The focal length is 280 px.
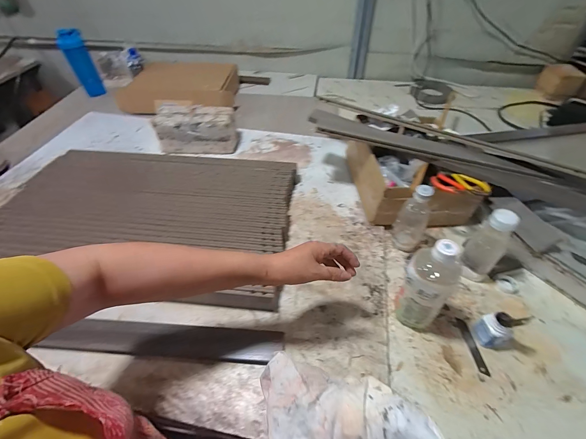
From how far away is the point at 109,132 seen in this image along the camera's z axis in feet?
3.364

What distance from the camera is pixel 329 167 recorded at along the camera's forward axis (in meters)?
0.867

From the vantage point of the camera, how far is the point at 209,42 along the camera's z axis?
1.399m

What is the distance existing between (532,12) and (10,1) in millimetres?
2375

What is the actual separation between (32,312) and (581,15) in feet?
5.752

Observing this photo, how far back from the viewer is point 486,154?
656 mm

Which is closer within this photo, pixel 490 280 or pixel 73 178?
pixel 490 280

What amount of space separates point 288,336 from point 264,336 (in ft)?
0.140

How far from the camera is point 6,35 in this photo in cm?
160.0

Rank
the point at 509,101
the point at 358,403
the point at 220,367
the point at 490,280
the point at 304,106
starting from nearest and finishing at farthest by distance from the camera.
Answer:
the point at 358,403 < the point at 220,367 < the point at 490,280 < the point at 304,106 < the point at 509,101

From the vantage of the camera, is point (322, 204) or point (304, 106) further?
point (304, 106)

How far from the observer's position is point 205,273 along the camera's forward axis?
0.364m

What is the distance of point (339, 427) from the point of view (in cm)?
31.3

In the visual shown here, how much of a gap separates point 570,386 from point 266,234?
587mm

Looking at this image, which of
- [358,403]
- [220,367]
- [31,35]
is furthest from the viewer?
[31,35]

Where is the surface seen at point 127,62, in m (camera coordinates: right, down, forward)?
(-0.784, -0.744, 1.348)

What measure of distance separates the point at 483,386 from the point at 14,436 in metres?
0.583

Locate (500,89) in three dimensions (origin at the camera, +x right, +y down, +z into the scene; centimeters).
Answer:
(91.0, -57.0, 124.4)

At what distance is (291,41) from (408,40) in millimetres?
511

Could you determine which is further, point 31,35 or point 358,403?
point 31,35

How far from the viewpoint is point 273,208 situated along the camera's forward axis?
0.664 metres

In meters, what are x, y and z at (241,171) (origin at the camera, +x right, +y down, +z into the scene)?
(-0.138, -0.129, 0.768)

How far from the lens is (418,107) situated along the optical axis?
1169 mm
